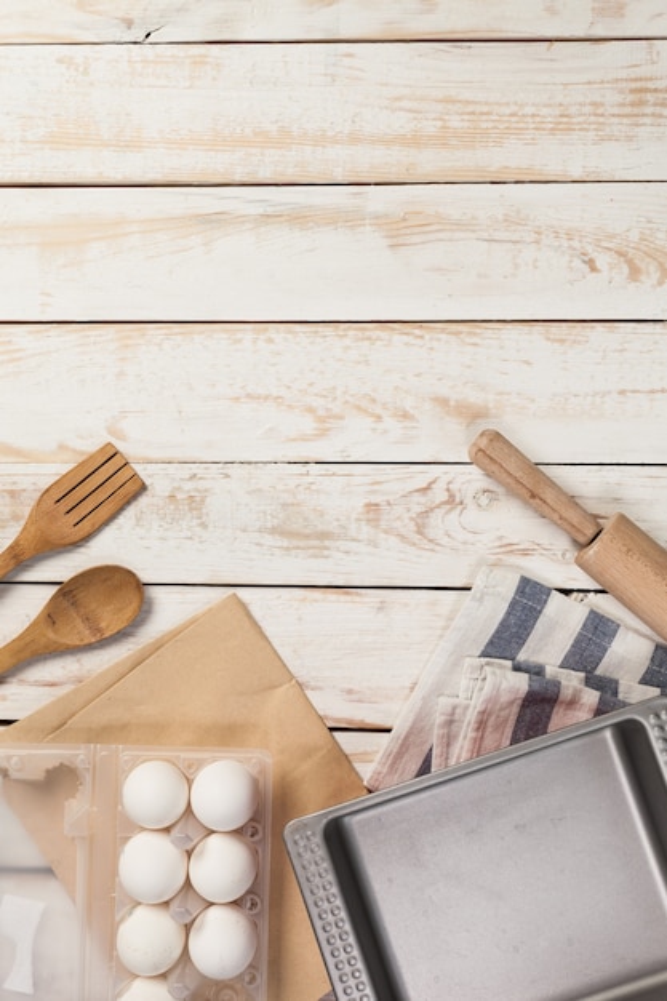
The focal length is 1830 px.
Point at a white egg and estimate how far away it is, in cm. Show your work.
Location: (152, 867)
Edge pixels: (146, 830), (157, 902)
Size in pixels = sqrt((157 - 146)^2 + (902 - 830)^2) = 73 px
Actual size: about 4.5 cm
Distance from the camera = focal length * actual size / size in pixels = 1830 * 4.5 / 73 = 112.8 cm
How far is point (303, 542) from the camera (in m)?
1.209
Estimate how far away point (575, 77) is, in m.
1.206
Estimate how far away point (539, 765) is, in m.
1.145
